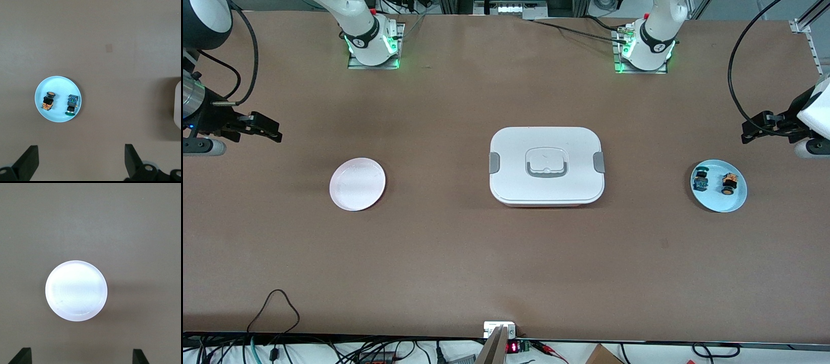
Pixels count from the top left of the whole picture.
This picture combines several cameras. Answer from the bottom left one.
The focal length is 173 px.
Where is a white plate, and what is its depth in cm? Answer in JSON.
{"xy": [76, 290], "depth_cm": 52.5}
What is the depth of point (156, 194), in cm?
47.3
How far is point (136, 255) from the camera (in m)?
0.505
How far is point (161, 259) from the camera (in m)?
0.506
